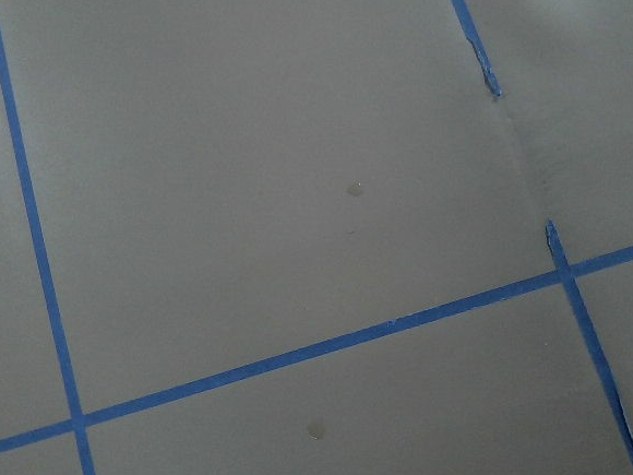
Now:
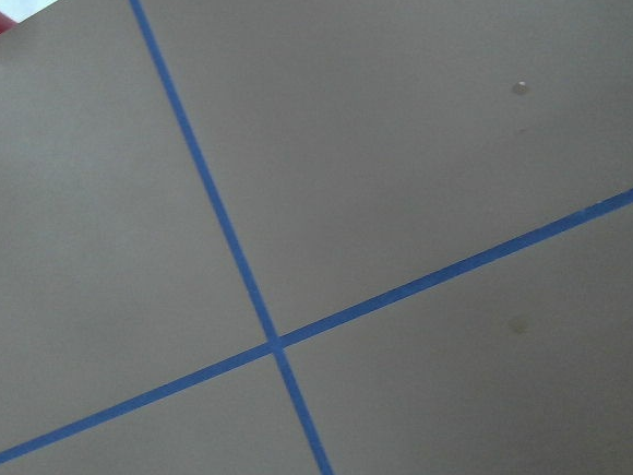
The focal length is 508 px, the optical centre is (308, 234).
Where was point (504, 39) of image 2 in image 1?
[344, 137]
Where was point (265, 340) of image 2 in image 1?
[69, 416]
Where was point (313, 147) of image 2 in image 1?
[146, 220]
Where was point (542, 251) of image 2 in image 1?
[351, 357]
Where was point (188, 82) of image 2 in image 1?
[31, 133]
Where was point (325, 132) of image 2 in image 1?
[160, 205]
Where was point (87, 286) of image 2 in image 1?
out of view
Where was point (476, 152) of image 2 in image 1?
[302, 247]
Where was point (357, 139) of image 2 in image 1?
[190, 217]
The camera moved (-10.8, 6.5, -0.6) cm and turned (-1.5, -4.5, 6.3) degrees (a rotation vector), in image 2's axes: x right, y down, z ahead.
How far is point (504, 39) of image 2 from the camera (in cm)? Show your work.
In image 1: (344, 137)
Lens distortion: small
With the camera's turn undone = (344, 137) rotated by (1.5, 4.5, -6.3) degrees = (373, 117)
Disparity in x = 373 - 504 = -131 px
Pixels from centre = 373 - 308 = 65 px
Depth = (focal length * move right - pixels from centre * move ahead) / disparity = (508 * (-10.8) - 65 * (-0.6)) / (-131) = (-5486.4 - (-39)) / (-131) = -5447.4 / (-131) = 41.6 cm
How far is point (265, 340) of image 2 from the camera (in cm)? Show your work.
In image 1: (69, 416)
Lens distortion: small
With the camera's turn undone = (69, 416) rotated by (1.5, 4.5, -6.3) degrees = (137, 418)
Disparity in x = 137 - 265 = -128 px
Pixels from centre = 137 - 308 = -171 px
Depth = (focal length * move right - pixels from centre * move ahead) / disparity = (508 * (-10.8) - (-171) * (-0.6)) / (-128) = (-5486.4 - 102.6) / (-128) = -5589 / (-128) = 43.7 cm
